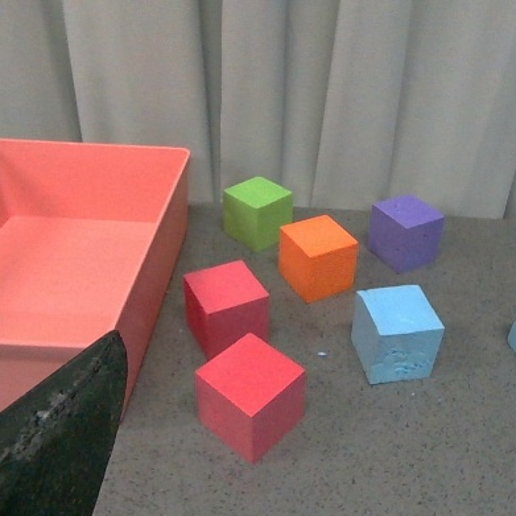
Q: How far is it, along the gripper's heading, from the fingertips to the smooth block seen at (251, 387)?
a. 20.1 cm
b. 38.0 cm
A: a
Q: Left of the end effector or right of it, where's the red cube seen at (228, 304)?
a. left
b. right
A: a
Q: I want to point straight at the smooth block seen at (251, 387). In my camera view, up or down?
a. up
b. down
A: b
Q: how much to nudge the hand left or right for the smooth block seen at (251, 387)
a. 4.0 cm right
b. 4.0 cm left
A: b
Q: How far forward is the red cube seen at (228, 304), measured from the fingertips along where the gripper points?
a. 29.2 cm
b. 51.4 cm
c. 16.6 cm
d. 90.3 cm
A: a
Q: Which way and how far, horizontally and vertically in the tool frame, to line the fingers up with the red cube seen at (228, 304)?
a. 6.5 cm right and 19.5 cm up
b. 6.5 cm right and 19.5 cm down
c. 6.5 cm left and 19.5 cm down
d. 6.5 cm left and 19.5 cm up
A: c
